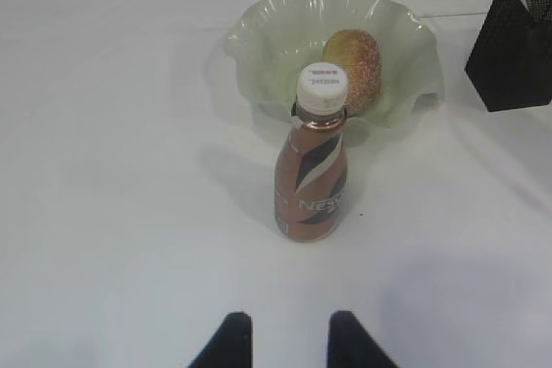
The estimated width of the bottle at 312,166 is 47 mm.
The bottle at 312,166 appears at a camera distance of 345 mm.
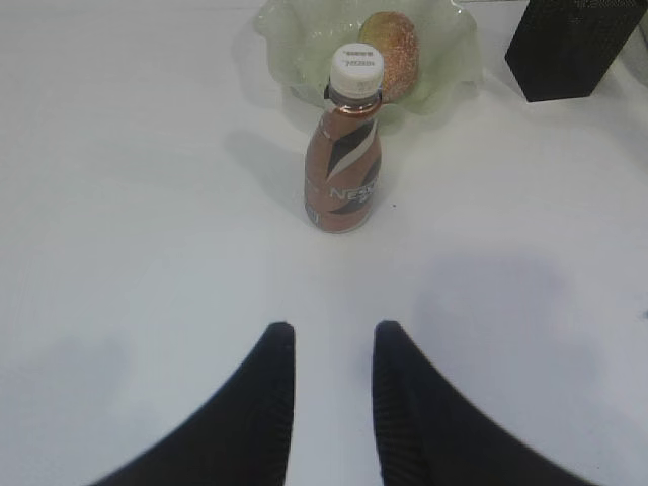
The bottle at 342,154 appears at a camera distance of 343 mm.
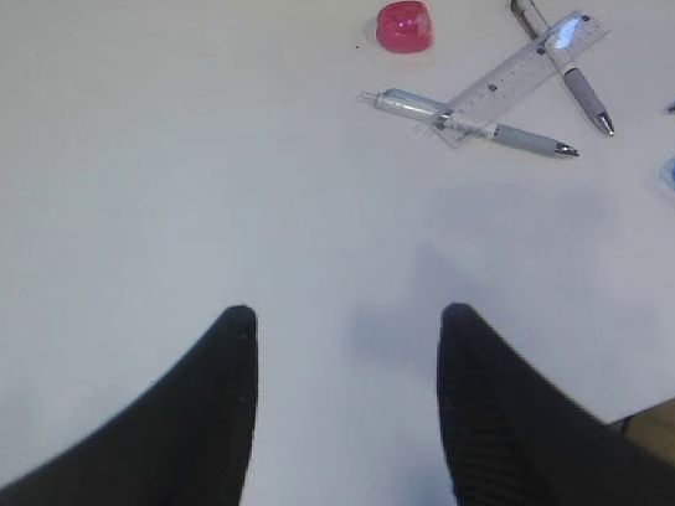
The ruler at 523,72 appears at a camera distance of 434 mm.
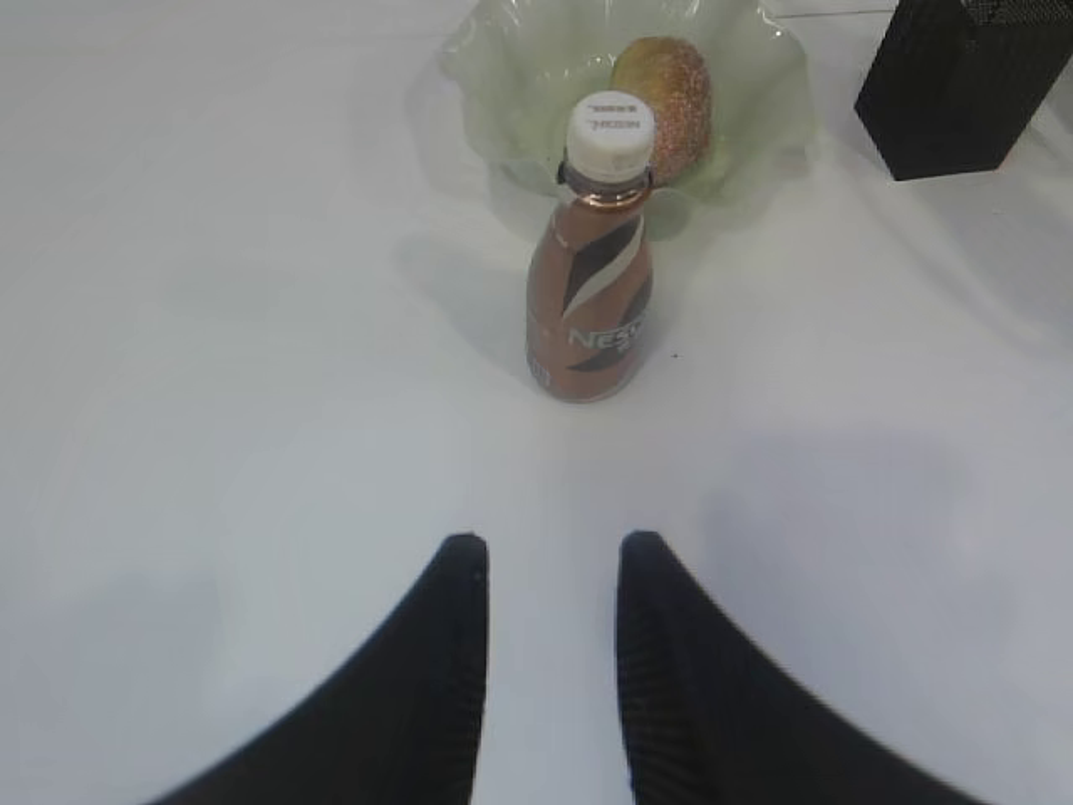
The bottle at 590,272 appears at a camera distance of 344 mm.
